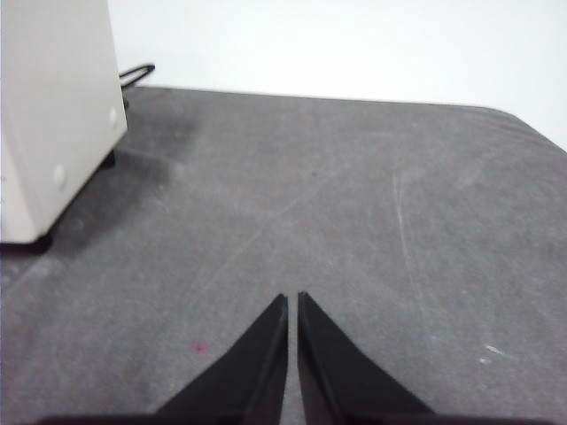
Query: Which one's further back, point [490, 71] or point [476, 252]?
A: point [490, 71]
B: point [476, 252]
Result: A
Query: Which sits in front relative to the camera, point [163, 112] or point [152, 193]?
A: point [163, 112]
B: point [152, 193]
Result: B
Query: Estimate the distance between the camera and point [200, 210].
A: 36.8 centimetres
B: 23.8 centimetres
C: 15.4 centimetres
Result: A
Query: how far point [490, 71] from point [187, 295]
A: 15.0 centimetres
B: 61.0 centimetres
C: 30.3 centimetres
D: 122.8 centimetres
Result: B
Query: How far would I have to move to get from point [200, 210] to point [141, 247] in a straight line?
A: 11.0 centimetres
B: 6.8 centimetres
Result: B
